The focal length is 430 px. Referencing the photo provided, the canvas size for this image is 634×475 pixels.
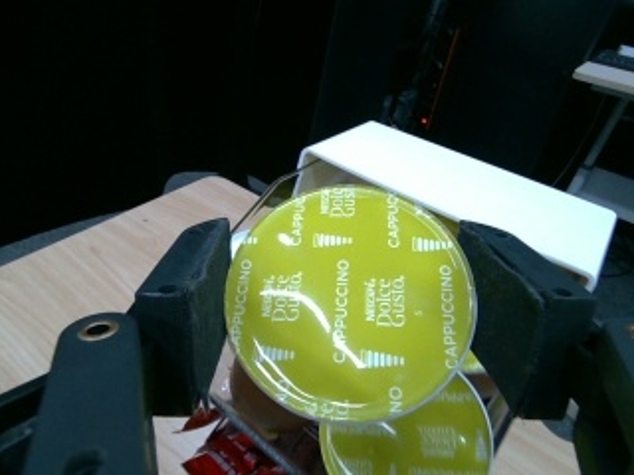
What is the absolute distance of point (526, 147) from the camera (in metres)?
1.492

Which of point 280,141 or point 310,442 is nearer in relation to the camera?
point 310,442

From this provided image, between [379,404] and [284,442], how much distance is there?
8.4 centimetres

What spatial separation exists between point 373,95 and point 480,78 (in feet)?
1.493

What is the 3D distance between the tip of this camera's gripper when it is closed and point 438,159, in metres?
0.134

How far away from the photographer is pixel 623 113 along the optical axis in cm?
148.6

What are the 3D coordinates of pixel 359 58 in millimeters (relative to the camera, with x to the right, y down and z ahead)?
(136, -576, 1384)

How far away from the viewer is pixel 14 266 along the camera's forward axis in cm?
45.9

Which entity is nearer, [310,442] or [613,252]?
[310,442]

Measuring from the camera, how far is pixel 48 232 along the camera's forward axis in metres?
1.357

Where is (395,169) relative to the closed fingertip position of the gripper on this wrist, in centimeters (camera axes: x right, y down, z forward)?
(3.2, -4.1, 9.6)

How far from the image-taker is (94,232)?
0.524 metres

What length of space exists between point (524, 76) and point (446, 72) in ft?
1.222

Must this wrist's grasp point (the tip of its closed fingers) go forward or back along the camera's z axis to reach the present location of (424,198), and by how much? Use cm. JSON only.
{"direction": "forward", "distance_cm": 7.6}

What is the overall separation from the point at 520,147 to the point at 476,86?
29.9 cm

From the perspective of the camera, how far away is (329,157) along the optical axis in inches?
8.25

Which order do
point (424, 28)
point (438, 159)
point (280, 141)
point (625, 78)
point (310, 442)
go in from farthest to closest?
point (424, 28) → point (280, 141) → point (625, 78) → point (438, 159) → point (310, 442)

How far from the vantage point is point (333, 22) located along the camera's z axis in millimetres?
1322

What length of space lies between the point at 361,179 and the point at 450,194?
0.047 m

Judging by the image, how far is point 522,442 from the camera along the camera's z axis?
1.237 ft

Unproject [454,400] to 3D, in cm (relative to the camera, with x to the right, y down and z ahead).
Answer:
(4.2, 5.0, 13.2)

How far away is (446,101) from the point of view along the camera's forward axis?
5.852 feet

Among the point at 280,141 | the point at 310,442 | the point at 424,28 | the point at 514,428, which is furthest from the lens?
the point at 424,28

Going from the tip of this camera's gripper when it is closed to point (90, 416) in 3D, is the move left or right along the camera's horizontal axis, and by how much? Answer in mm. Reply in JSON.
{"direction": "left", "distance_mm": 34}

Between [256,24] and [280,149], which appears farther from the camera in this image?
[280,149]

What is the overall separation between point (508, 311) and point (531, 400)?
0.016 meters

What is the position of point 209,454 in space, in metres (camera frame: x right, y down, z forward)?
(-0.061, 0.122, 0.239)
